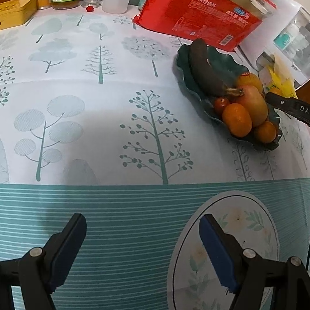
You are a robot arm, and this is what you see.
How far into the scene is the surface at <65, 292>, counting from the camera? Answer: About 10.7 cm.
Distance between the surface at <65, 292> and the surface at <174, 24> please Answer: About 45.9 cm.
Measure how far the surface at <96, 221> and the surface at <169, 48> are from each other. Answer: About 31.8 cm.
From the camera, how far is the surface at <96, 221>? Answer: About 14.5 cm.
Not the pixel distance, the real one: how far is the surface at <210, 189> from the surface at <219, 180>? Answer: About 2.1 cm.
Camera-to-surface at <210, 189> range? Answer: About 20.1 cm.
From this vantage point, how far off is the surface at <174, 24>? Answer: About 30.1 cm.
